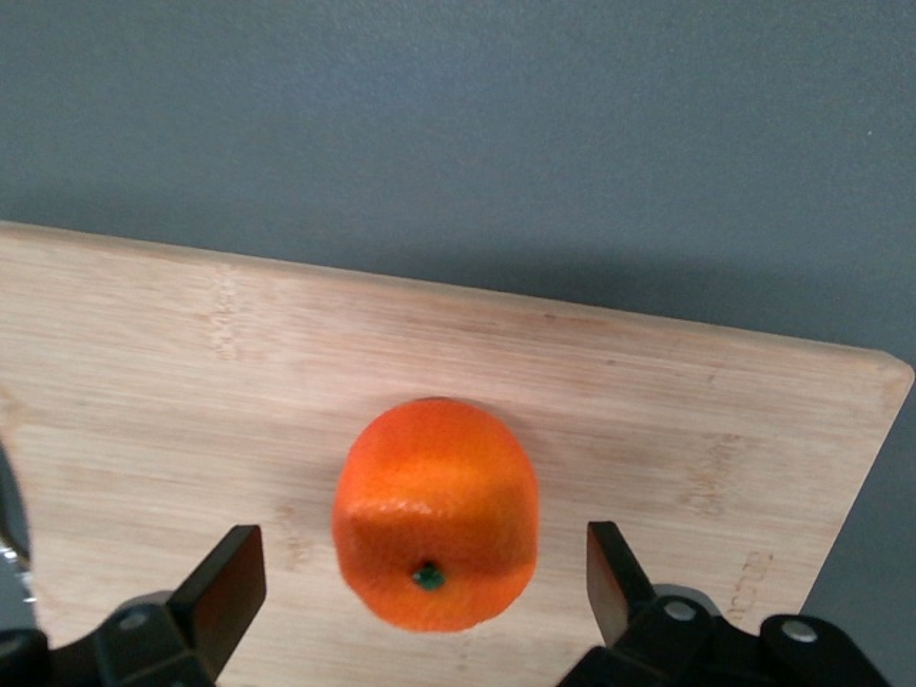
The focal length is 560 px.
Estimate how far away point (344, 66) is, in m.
0.173
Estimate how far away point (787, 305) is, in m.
0.195
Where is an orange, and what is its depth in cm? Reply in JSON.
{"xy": [437, 515], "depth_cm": 15.4}
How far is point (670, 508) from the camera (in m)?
0.212
